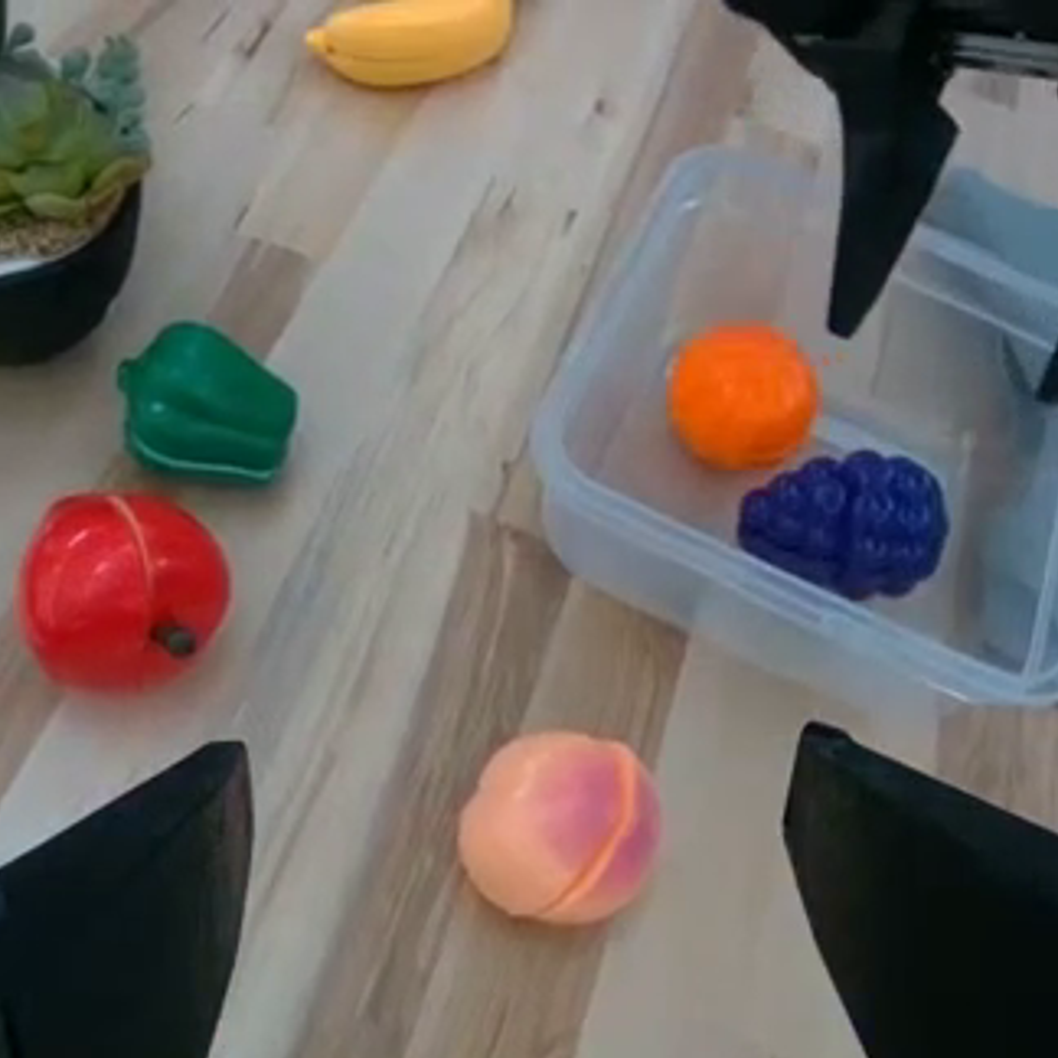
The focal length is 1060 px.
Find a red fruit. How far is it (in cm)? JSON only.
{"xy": [125, 573], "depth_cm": 28.4}
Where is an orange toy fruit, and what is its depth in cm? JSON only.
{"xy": [560, 814], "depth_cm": 27.8}
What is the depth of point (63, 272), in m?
0.33
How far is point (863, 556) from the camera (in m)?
0.33
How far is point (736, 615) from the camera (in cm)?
32.5
